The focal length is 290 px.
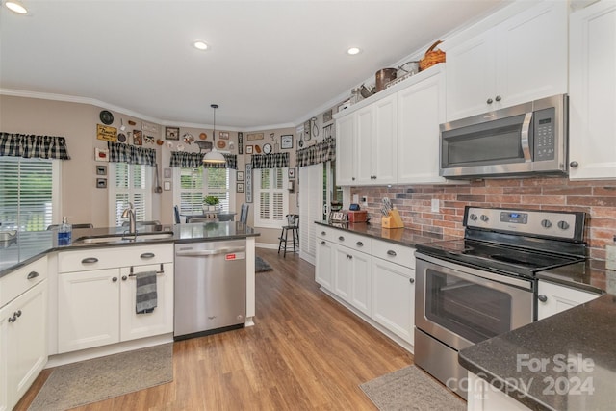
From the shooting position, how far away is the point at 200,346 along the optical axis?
2459mm

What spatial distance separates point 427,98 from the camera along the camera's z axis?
96.1 inches

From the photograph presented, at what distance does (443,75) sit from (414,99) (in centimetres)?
32

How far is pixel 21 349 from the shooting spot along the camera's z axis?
1.74m

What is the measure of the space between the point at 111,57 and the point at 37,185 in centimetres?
243

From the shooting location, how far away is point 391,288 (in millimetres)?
2467

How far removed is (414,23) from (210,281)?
2.86 metres

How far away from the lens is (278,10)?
2268 millimetres

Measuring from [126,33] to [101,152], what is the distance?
8.76 ft

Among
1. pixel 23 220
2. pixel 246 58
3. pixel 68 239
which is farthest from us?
pixel 23 220

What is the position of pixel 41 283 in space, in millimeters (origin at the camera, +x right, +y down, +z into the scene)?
(-1831, 536, 1981)

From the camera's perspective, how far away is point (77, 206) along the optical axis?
14.4 feet

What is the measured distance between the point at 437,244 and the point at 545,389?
164 cm

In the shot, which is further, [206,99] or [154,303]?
[206,99]

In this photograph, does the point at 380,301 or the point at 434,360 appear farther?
the point at 380,301

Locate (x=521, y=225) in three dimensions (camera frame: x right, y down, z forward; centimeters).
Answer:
(147, 14, 198)

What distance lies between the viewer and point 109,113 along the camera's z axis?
15.5ft

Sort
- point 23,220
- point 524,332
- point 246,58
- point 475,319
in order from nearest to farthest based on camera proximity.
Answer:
point 524,332 < point 475,319 < point 246,58 < point 23,220

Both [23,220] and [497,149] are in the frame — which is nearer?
[497,149]

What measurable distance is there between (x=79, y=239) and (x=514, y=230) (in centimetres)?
343

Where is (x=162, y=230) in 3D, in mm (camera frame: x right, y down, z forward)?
(-1409, 242, 2783)

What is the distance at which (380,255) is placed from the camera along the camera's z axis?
259 centimetres

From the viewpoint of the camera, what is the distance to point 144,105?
15.8ft
